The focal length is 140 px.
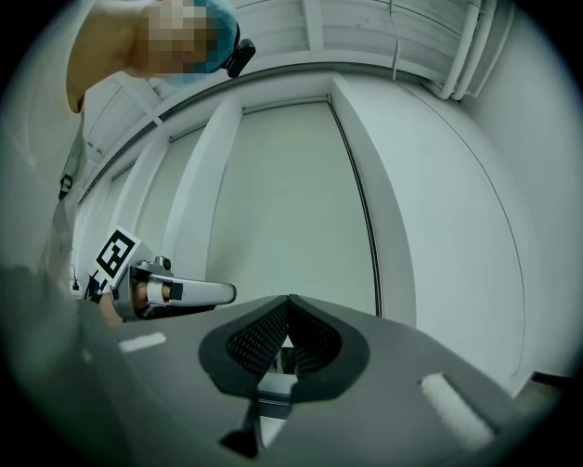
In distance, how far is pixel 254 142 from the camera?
2.668 feet

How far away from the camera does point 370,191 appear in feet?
1.788

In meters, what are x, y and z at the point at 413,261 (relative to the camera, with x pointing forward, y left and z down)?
(0.299, -0.322, 0.075)

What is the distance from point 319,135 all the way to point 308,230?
0.630m

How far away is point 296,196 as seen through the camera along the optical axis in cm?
65.2

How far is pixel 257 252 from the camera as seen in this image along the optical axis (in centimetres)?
60.1

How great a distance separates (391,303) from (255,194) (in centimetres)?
75.4

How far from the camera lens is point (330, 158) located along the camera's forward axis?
69.0cm

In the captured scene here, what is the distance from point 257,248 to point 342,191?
0.469 metres

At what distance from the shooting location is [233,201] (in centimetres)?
69.5

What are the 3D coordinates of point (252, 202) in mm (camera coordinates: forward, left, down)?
(674, 192, -152)

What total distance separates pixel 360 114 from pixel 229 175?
0.763 meters

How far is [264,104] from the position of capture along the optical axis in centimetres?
87.0

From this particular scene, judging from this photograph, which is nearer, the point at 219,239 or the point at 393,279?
the point at 393,279

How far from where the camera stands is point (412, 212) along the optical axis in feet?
1.084

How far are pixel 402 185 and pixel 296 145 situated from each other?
2.065 feet

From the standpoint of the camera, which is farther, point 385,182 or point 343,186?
point 343,186

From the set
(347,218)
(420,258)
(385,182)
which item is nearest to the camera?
(420,258)

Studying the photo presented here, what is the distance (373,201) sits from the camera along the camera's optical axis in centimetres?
53.5

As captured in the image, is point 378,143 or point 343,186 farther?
point 343,186

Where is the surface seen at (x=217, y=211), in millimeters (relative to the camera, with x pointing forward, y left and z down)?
(690, 393, -117)

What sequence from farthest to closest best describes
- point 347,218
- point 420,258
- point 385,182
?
1. point 347,218
2. point 385,182
3. point 420,258

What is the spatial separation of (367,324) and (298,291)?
1.639 feet
